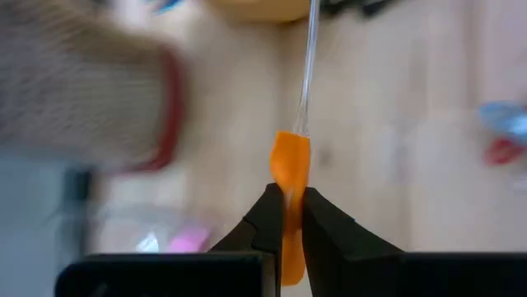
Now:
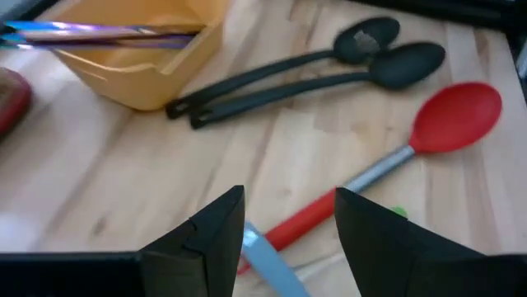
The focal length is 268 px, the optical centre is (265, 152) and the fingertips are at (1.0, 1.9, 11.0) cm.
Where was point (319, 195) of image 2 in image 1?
out of view
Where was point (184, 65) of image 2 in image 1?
out of view
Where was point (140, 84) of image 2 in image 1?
out of view
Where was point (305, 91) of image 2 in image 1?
out of view
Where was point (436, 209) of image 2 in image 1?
out of view
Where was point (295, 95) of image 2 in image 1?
out of view
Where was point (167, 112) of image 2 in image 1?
[322, 10]
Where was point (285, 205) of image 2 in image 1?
out of view
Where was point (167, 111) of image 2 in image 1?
[322, 9]
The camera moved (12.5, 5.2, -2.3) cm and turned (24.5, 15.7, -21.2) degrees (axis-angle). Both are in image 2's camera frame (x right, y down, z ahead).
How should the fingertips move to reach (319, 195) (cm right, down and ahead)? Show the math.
In image 1: out of view, so can't triangulate
Depth ≈ 29.4 cm
Right of the camera = (x − centre x) × depth / focal length = (319 − 265) × 29.4 / 268 = 5.9 cm
Down from the camera = (y − centre y) × depth / focal length = (195 − 152) × 29.4 / 268 = 4.7 cm
From the fingertips = (right, down, depth) − fingertips = (5.9, 4.7, 29.4) − (1.0, 1.9, 11.0) = (4.9, 2.8, 18.4) cm
Would the fingertips close on that exact spot? no
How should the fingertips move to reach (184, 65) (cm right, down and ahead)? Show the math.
In image 1: out of view, so can't triangulate
Depth ≈ 31.7 cm
Right of the camera = (x − centre x) × depth / focal length = (184 − 265) × 31.7 / 268 = -9.6 cm
Down from the camera = (y − centre y) × depth / focal length = (65 − 152) × 31.7 / 268 = -10.3 cm
From the fingertips = (right, down, depth) − fingertips = (-9.6, -10.3, 31.7) − (1.0, 1.9, 11.0) = (-10.6, -12.2, 20.7) cm
Would the fingertips close on that exact spot? no
